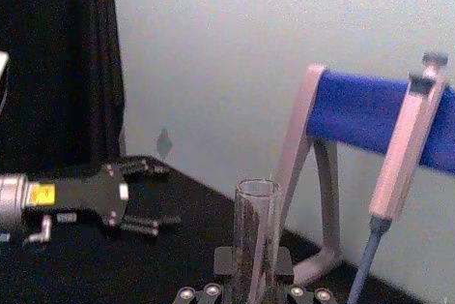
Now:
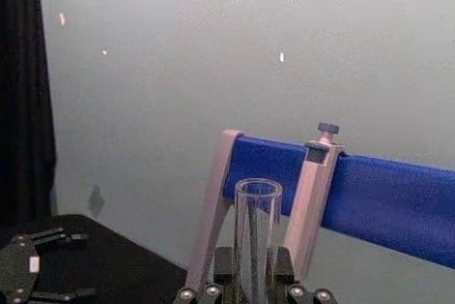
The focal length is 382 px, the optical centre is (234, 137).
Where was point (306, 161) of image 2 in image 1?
[408, 94]
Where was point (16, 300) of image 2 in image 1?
[111, 222]
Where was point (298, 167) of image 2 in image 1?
[397, 102]
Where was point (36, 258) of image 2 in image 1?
[125, 187]
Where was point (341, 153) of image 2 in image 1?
[447, 88]
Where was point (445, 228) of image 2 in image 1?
out of view
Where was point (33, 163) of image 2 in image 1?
[104, 106]
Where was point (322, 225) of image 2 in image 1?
[420, 164]
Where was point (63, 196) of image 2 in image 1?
[131, 138]
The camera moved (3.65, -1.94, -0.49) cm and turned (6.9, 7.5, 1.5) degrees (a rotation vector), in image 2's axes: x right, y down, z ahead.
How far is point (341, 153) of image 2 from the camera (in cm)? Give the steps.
In image 1: (447, 88)
Lens distortion: small
With the camera's turn undone = (447, 88) rotated by (-6.9, -7.5, -1.5) degrees = (383, 131)
Parallax in x = 383 - 341 = 42 px
Pixels from centre = 383 - 234 = 149 px
Depth = (focal length * move right - pixels from centre * move ahead) / parallax = (382 * 3.65 - 149 * (-0.49)) / 42 = (1394.3 - (-73.01)) / 42 = 1467.31 / 42 = 34.9 cm
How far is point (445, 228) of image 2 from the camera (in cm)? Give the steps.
In image 1: out of view, so can't triangulate
Estimated depth: about 27.2 cm
